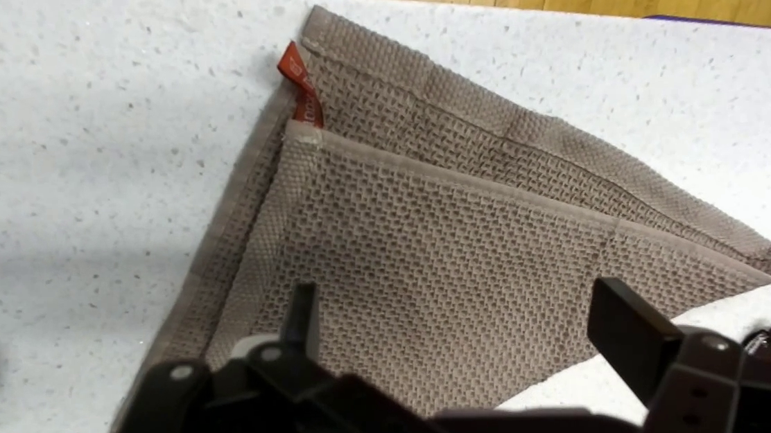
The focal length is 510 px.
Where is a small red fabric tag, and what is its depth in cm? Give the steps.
Position in the image: (310, 115)
Edge pixels: (287, 46), (311, 124)
Size in the image = sqrt((311 - 287)**2 + (124 - 46)**2) = 82 px
True size ~ 3.5 cm
Depth = focal length * true size / size in the image = 510 * 3.5 / 82 = 21.8 cm
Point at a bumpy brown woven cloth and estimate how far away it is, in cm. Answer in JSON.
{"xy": [448, 206], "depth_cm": 26.9}
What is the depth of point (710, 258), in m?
0.316
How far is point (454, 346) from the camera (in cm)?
30.2
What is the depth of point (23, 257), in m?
0.231
